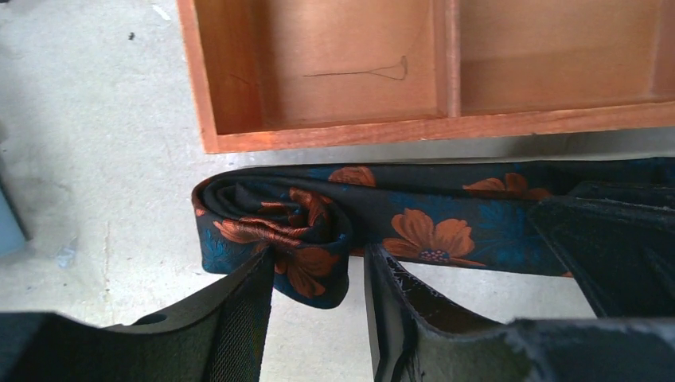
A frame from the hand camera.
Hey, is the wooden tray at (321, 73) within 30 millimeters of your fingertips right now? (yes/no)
no
